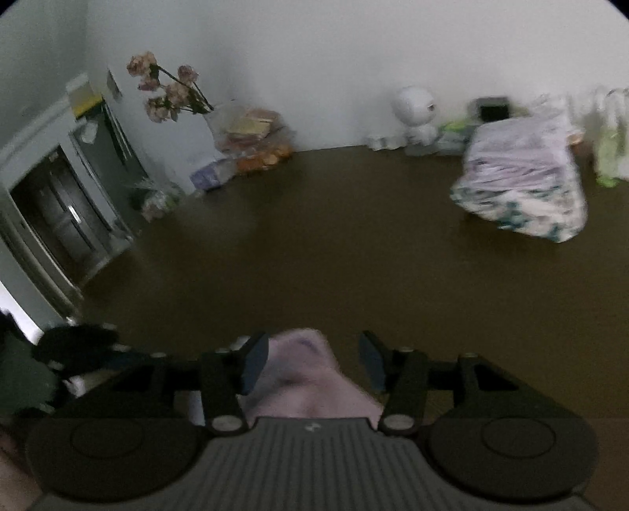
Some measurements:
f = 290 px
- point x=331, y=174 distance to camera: 0.59m.
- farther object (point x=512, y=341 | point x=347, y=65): Point x=347, y=65.
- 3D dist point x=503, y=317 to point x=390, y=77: 0.52m.
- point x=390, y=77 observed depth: 0.50m.
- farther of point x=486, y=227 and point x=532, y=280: Point x=486, y=227.
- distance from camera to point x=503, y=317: 0.21m.
